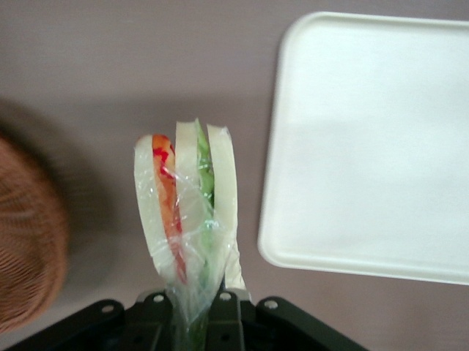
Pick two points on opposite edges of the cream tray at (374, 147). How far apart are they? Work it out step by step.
Physical size ≈ 27.5 cm
Opposite edges: (362, 274), (379, 16)
Apparent size = √((379 − 362)² + (274 − 16)²) = 259 px
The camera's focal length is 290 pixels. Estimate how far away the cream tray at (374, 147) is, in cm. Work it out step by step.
Depth = focal length × physical size / apparent size = 290 × 27.5 / 259 = 30.8 cm
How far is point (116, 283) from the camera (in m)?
0.379
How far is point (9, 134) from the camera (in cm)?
31.2
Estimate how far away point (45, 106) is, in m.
0.299
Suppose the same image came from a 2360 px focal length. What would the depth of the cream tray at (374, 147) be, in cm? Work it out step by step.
Depth = focal length × physical size / apparent size = 2360 × 27.5 / 259 = 250.6 cm
